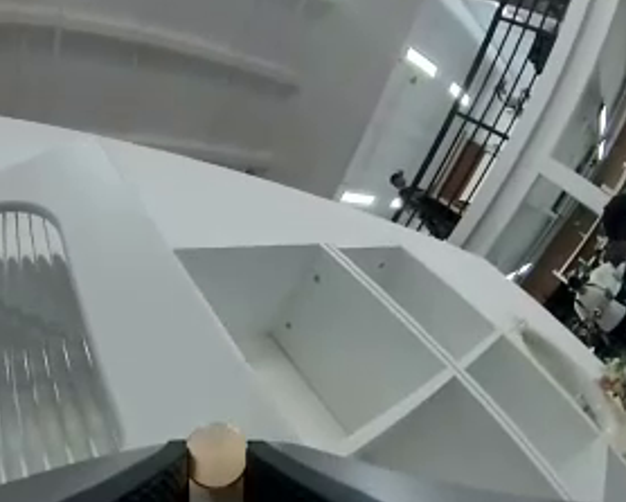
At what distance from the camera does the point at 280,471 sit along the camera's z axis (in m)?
0.09

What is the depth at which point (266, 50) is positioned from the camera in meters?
4.38

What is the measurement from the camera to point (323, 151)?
5560mm

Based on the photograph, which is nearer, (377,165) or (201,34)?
(201,34)

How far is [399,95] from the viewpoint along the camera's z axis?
549.0cm

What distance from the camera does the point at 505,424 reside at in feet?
1.42

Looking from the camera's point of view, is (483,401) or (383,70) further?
(383,70)

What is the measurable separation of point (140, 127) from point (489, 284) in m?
4.13

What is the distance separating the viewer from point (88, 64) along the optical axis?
3079mm

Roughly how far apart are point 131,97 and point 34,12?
150.8 cm

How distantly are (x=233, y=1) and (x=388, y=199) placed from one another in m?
4.37

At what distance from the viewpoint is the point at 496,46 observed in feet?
15.04

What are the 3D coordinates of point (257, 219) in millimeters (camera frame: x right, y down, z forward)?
(-196, -117, 1231)

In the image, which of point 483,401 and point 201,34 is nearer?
point 483,401

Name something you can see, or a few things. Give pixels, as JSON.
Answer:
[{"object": "small tan knob", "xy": [217, 451]}]

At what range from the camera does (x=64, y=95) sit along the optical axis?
3.06m

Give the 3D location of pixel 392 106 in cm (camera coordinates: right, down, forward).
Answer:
(135.1, -231.5, 551.7)

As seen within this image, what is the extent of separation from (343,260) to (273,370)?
0.25 meters
